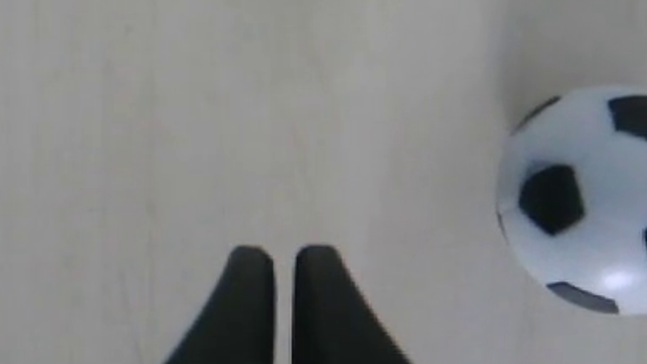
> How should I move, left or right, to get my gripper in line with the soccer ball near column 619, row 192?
right
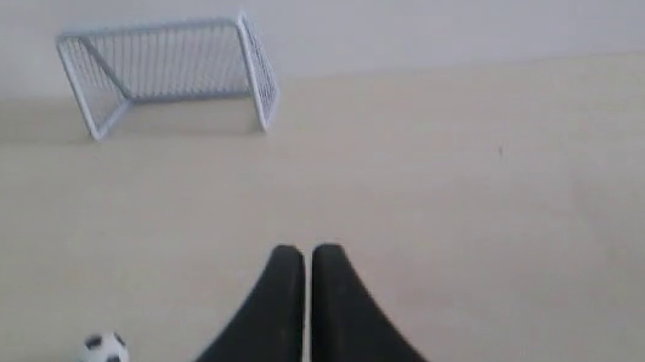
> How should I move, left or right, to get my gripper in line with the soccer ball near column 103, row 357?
left
